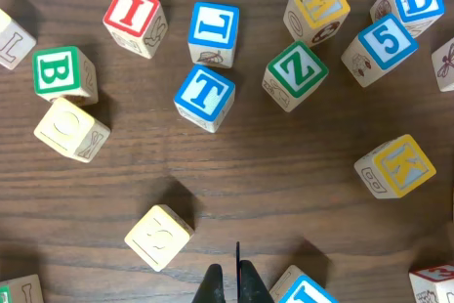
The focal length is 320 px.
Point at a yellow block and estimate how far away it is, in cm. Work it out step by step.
Location: (160, 236)
Edges: (140, 219), (176, 252)
Apparent size = sqrt((176 - 140)^2 + (252 - 219)^2) = 49 px
True size ≈ 3.0 cm
Distance = focal length * true size / apparent size = 320 * 3.0 / 49 = 19.6 cm
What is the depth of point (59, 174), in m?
0.23
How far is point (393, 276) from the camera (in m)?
0.22
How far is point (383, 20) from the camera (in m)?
0.20
